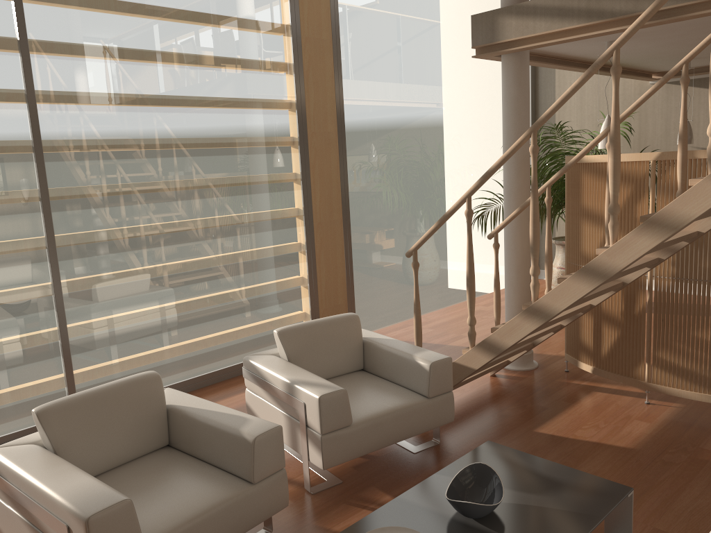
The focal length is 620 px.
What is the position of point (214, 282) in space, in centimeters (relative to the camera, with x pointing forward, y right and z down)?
(485, -111, 13)

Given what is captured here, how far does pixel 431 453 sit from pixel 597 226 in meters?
1.93

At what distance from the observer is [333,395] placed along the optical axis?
302cm

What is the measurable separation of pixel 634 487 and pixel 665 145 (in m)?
5.05

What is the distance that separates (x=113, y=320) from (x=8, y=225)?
3.03ft

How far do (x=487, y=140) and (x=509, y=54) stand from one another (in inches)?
113

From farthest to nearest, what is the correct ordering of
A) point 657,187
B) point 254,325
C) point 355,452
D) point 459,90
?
point 459,90
point 254,325
point 657,187
point 355,452

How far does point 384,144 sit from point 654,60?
267cm

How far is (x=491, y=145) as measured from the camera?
292 inches

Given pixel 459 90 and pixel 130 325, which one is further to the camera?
pixel 459 90

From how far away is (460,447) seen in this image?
3603 millimetres

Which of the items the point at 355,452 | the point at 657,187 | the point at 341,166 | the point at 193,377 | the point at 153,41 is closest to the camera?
the point at 355,452

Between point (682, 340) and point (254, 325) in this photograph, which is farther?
point (254, 325)

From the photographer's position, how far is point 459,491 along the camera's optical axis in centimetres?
249

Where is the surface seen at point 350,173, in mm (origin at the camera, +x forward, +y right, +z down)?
(5805, -43, -874)

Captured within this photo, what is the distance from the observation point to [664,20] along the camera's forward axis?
3621 millimetres

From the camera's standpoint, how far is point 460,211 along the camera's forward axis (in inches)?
278

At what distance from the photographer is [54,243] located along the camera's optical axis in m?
3.98

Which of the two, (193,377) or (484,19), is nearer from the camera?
(484,19)

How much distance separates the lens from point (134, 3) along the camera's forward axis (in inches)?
166

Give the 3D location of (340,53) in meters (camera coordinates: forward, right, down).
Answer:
(5.57, -0.14, -1.93)

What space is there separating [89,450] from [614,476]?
2570 millimetres

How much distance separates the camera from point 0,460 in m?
2.50
